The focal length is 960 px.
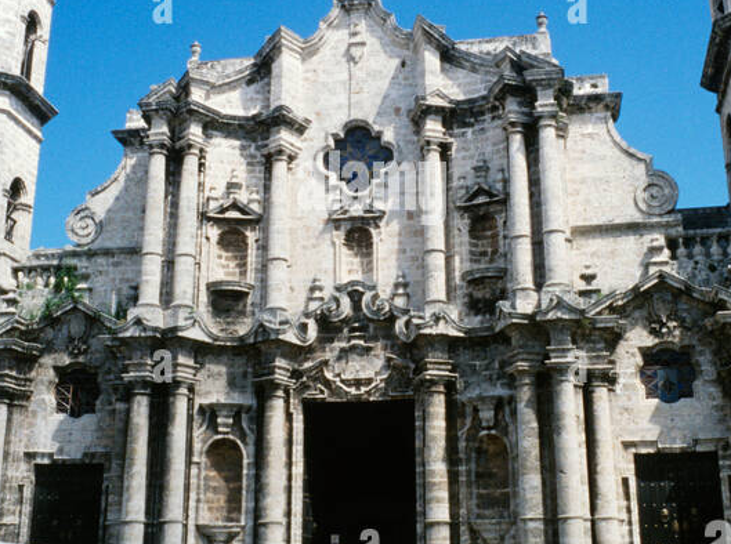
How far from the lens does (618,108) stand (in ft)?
87.9

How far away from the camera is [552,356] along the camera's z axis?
907 inches

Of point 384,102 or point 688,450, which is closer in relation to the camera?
point 688,450

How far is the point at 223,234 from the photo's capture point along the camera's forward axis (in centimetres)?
2753

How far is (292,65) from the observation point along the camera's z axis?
92.8 ft

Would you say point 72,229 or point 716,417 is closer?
point 716,417

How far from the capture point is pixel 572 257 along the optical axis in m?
25.2

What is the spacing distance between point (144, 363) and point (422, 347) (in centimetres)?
707

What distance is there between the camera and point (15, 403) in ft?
82.5

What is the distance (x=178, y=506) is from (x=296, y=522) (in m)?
2.92

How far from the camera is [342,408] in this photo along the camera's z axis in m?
25.7

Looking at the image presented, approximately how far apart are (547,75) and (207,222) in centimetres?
1021

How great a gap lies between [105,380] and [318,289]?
20.2 feet

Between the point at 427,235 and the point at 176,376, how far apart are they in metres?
7.50

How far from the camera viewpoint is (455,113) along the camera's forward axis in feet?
88.7

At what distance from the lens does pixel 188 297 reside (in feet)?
83.8

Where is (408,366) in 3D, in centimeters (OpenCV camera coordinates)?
(110, 241, 2470)

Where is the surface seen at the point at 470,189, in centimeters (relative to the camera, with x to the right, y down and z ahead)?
(287, -226, 2629)

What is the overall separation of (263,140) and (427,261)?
643cm

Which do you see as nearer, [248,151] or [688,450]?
[688,450]

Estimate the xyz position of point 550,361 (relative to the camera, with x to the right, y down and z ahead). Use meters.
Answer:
(4.42, 2.12, 23.02)
